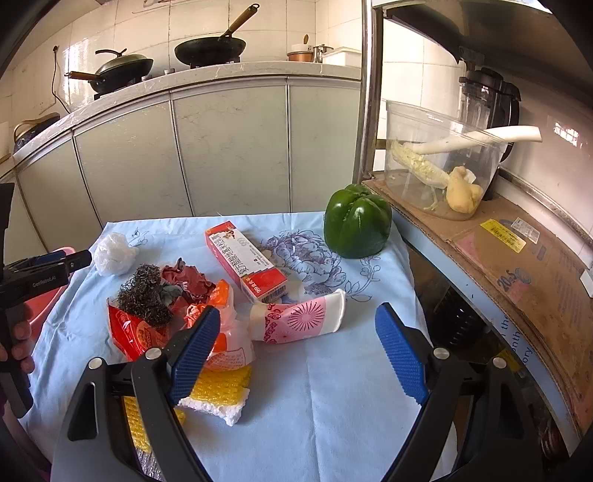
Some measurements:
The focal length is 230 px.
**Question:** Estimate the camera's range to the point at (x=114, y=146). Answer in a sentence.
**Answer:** Seen from the camera, the point at (x=114, y=146) lies at a depth of 54.3 cm.

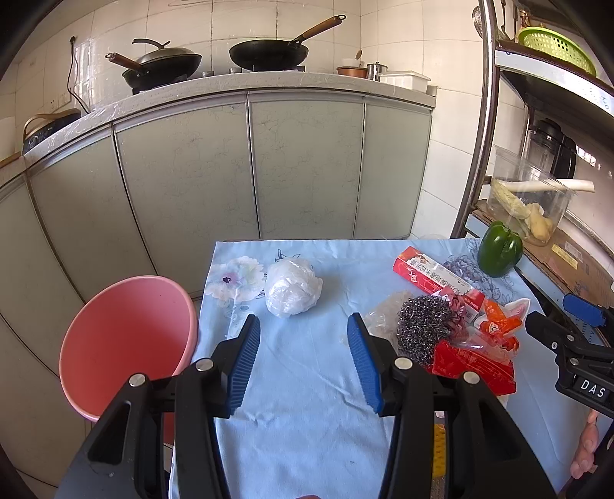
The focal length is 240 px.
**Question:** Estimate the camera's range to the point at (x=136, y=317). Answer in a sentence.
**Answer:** Seen from the camera, the point at (x=136, y=317) lies at a depth of 31.0 cm.

